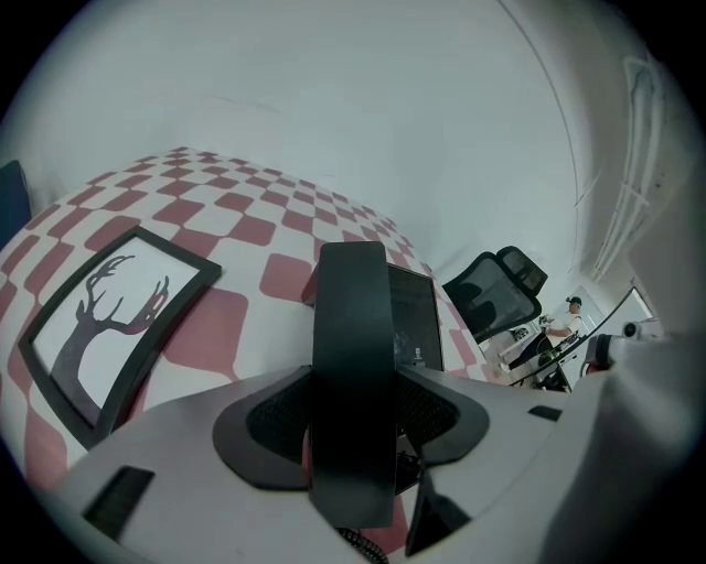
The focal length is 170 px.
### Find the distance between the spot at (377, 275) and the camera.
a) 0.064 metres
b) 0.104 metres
b)

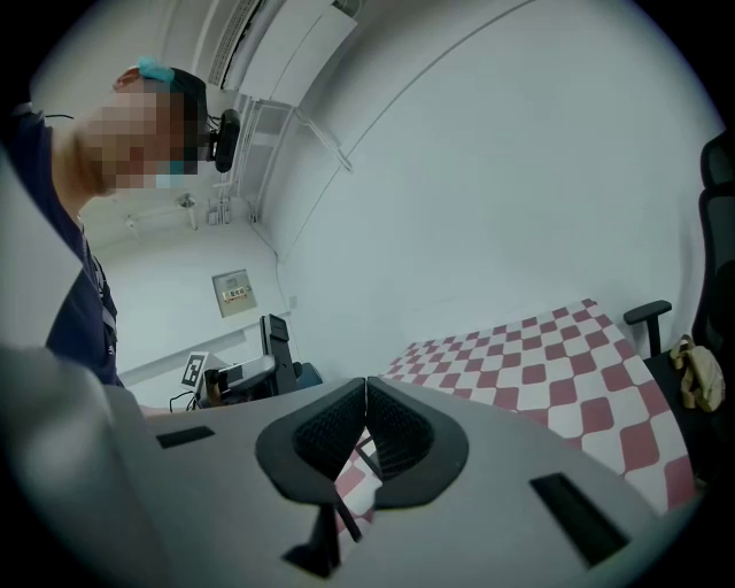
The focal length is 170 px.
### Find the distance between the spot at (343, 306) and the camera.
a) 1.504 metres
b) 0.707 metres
a)

